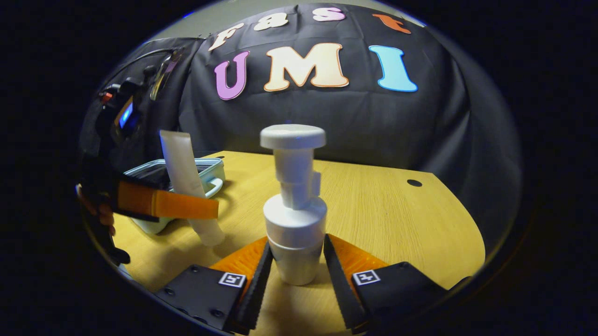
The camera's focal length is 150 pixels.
Quick one: the spot at (212, 202) or the spot at (229, 104), which is farther out from the camera?
the spot at (229, 104)
Check whether the distance from the camera to the spot at (322, 133) is below 0.058 m. Return a boolean.
false
For this image, determine the depth of the spot at (174, 201).
~0.119 m
Please report the distance between the lens and the spot at (318, 206).
~0.101 m
